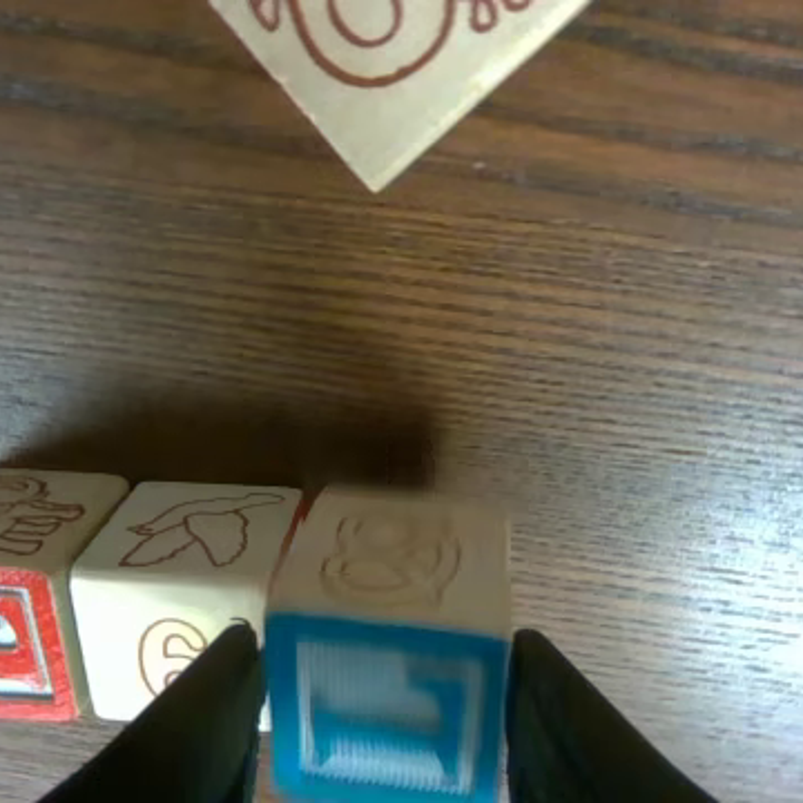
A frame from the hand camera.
Q: Quick one: fingertip distance to the blue-framed block? Reply in plain English.
A: Straight-line range from the fingertips to the blue-framed block: 0.6 cm.
